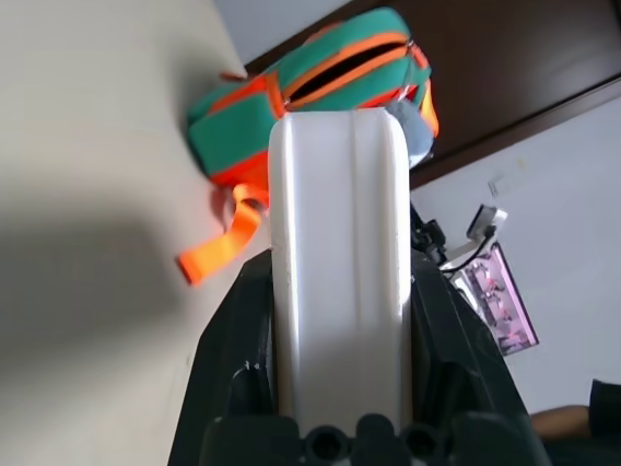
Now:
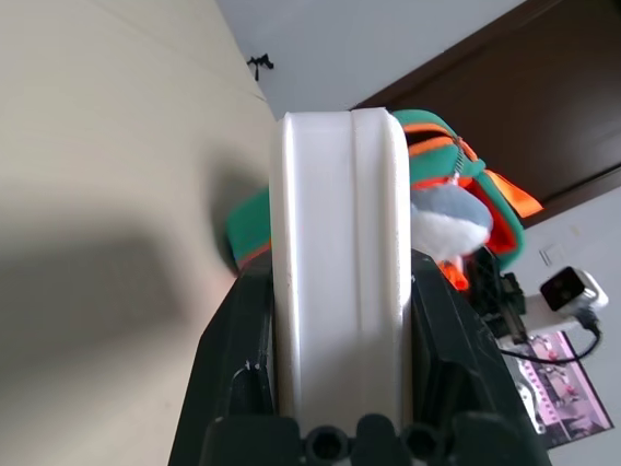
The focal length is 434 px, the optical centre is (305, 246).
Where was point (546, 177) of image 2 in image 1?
[498, 109]
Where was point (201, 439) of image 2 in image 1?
on the gripper
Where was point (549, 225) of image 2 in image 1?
[498, 158]
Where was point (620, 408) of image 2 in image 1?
[545, 327]
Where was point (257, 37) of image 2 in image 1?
out of view
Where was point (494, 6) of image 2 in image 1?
out of view
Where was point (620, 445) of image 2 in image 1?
[542, 358]
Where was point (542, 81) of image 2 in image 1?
[503, 7]
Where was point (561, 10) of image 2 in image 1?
out of view
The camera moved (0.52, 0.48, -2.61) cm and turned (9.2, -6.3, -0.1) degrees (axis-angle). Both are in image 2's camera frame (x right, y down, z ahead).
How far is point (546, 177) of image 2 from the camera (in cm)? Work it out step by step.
Match in image 1: (498, 109)
Lens distortion: small
With the camera's turn undone = (498, 109) rotated by (-9.2, 6.3, 0.1) degrees = (550, 178)
Shift in x = 550 - 546 = 4 px, too small to triangulate
Depth by eye ≈ 224.8 cm
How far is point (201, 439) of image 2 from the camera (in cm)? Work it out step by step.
Match in image 1: it moves with the camera, so can't triangulate
Depth by eye ≈ 6.6 cm
